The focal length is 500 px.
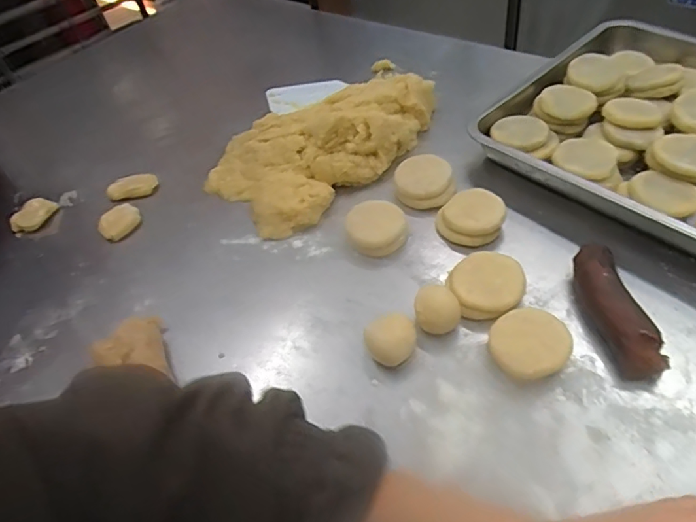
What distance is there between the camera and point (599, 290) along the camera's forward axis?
393 mm

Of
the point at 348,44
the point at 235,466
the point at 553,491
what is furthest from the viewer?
the point at 348,44

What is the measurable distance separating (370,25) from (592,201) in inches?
22.66

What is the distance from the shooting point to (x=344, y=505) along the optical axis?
235 millimetres

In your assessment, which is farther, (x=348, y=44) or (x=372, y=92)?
(x=348, y=44)

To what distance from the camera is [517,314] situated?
0.410m

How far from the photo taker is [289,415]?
267 mm

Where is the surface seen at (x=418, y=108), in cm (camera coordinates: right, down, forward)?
(8.8, -18.8, 60.7)

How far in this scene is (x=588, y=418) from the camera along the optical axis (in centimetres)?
36.2

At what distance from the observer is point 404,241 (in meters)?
0.501

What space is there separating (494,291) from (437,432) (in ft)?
0.431

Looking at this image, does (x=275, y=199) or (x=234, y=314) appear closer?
(x=234, y=314)

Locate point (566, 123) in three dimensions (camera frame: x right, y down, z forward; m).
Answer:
(0.257, -0.162, 0.563)

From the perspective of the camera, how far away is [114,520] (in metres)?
0.205

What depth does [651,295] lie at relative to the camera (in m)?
0.417

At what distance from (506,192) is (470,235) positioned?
3.98 inches

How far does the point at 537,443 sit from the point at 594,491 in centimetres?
4.7

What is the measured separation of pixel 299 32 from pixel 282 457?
1047mm

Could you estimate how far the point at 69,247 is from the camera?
1.864ft

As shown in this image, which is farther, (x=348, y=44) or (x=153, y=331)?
(x=348, y=44)

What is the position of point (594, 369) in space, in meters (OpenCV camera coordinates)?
(0.200, 0.088, 0.386)

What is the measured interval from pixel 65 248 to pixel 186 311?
185 millimetres

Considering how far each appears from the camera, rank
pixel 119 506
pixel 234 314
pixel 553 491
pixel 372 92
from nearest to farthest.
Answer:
1. pixel 119 506
2. pixel 553 491
3. pixel 234 314
4. pixel 372 92
